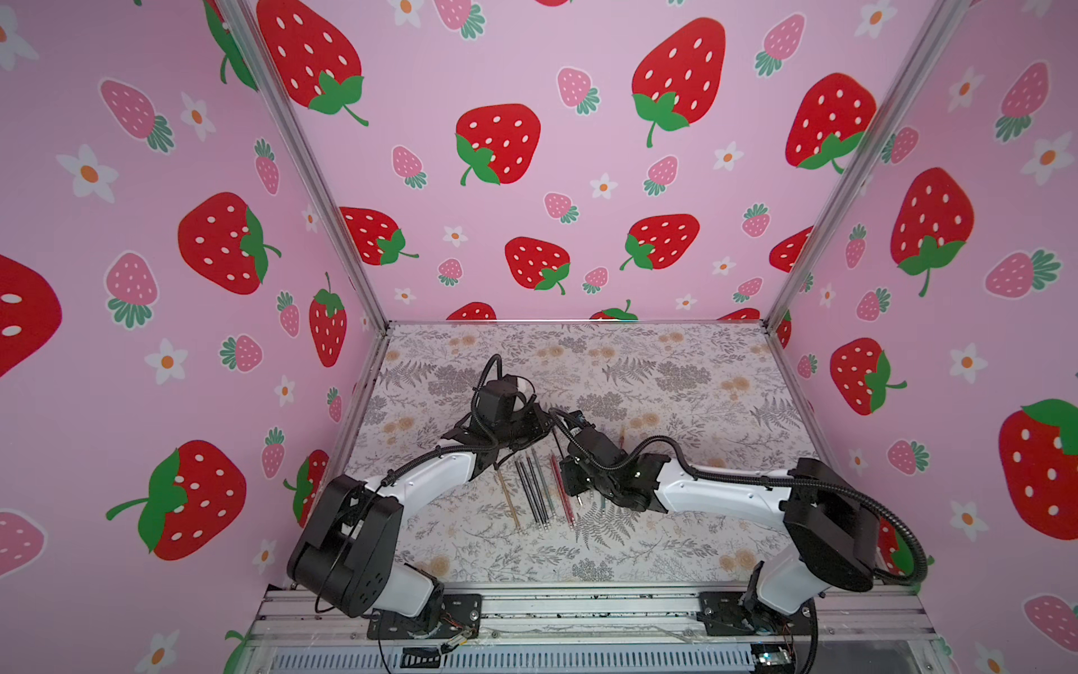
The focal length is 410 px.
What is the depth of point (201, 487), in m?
0.634
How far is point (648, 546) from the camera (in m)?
0.839
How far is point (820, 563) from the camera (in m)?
0.458
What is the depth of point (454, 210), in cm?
100.5
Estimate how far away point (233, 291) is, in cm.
70.5
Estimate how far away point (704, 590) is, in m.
0.775
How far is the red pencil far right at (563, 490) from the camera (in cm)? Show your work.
Endpoints: (552, 456), (574, 524)
True size ~ 15.7 cm
Size in pixels = sqrt((574 - 552)**2 + (524 - 456)**2) = 71 px
Distance = focal length * true size / size in pixels = 410 * 15.7 / 71 = 90.7 cm
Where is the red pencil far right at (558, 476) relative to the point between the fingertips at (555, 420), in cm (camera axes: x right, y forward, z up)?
0.6, 4.7, -13.3
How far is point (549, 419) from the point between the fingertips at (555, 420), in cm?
1.3
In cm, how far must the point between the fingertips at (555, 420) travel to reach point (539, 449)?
13.3
